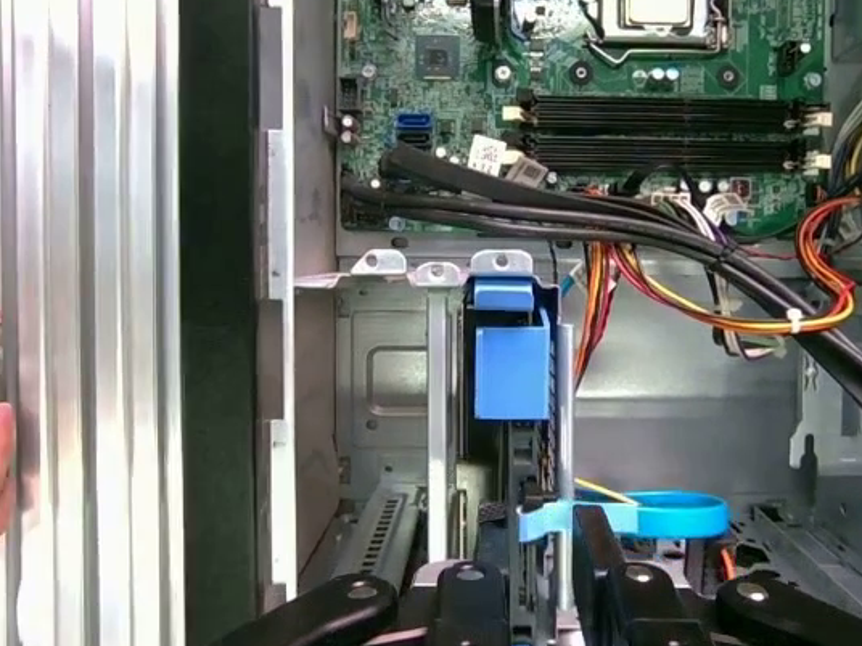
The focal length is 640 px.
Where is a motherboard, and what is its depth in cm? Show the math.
Position in the image: (545, 37)
Opposite edges: (338, 60), (824, 60)
Size in the image = 824 - 338 = 486 px
True size ≈ 24.5 cm
Distance = focal length · true size / size in the image = 640 · 24.5 / 486 = 32.3 cm
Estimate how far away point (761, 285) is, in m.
0.254
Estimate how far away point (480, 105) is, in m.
0.315
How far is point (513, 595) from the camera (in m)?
0.184
